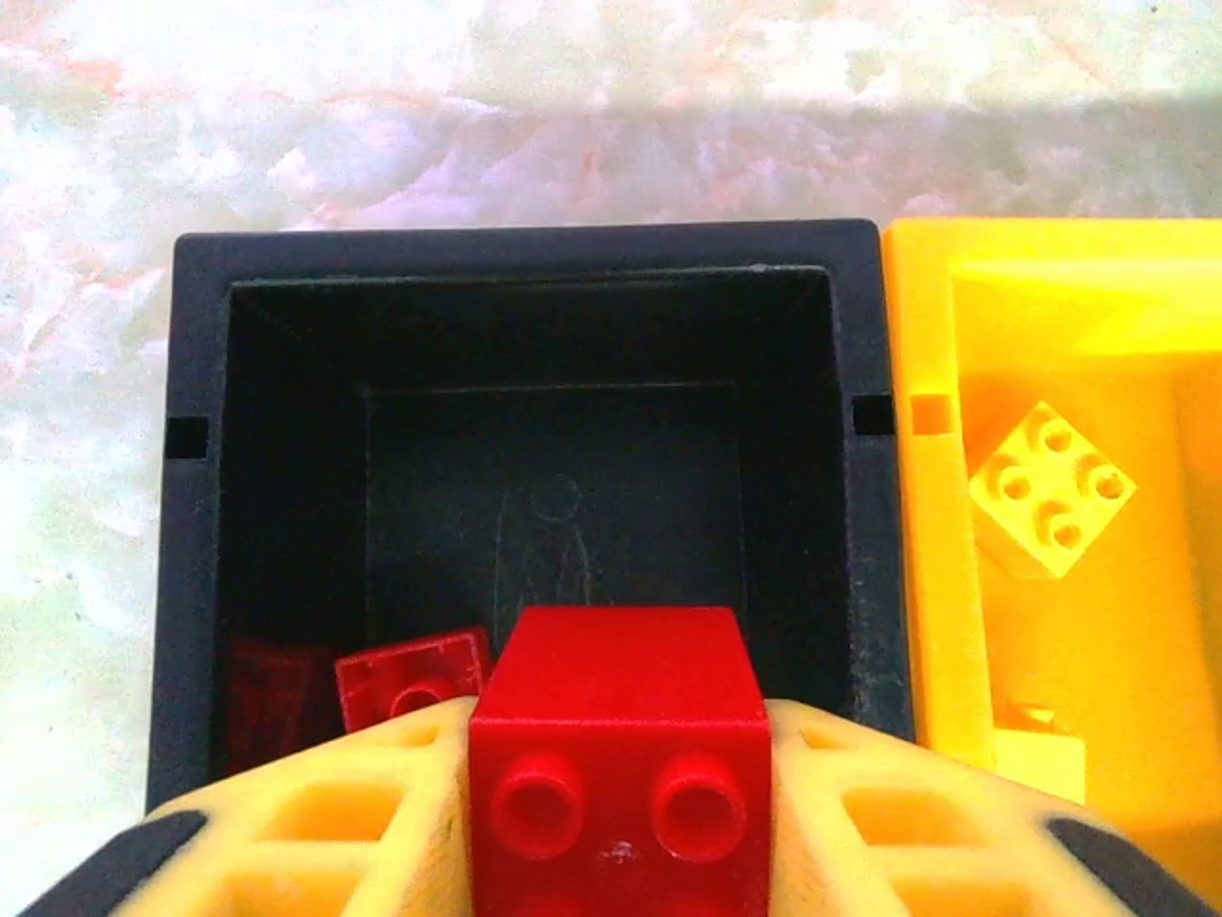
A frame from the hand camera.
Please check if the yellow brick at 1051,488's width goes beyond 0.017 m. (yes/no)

yes

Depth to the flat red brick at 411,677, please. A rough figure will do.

0.17 m

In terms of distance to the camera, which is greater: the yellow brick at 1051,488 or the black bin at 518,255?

the yellow brick

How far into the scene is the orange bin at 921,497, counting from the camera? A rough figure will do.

0.12 m

